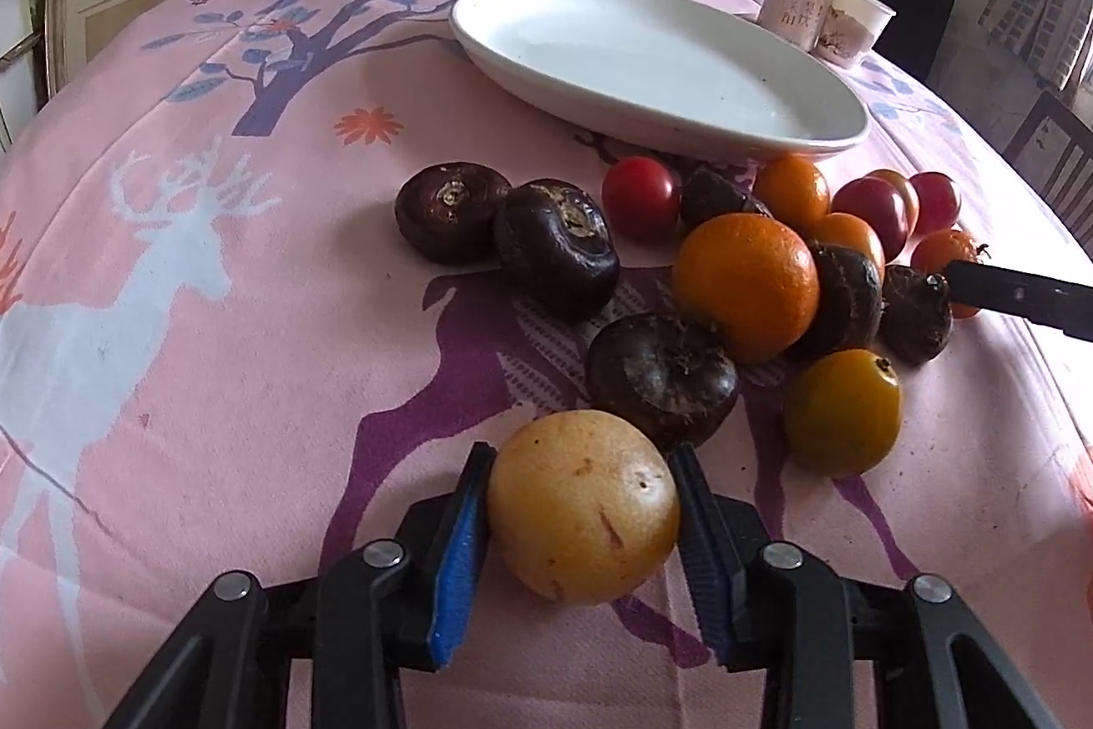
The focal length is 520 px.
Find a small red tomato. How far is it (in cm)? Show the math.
Pixel: (640, 195)
Edges: (641, 156), (641, 242)
Apparent size = 242 − 156 = 86 px
True size ≈ 3.2 cm
Distance from the camera = focal length × true size / apparent size = 520 × 3.2 / 86 = 19.3 cm
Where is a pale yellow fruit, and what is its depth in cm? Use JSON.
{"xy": [585, 508], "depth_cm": 9.1}
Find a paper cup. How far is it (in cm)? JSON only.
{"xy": [854, 22], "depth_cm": 39.1}
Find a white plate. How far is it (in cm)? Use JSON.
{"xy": [660, 71], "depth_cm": 29.6}
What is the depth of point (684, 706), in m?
0.096
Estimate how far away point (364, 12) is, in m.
0.306
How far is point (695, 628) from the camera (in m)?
0.109
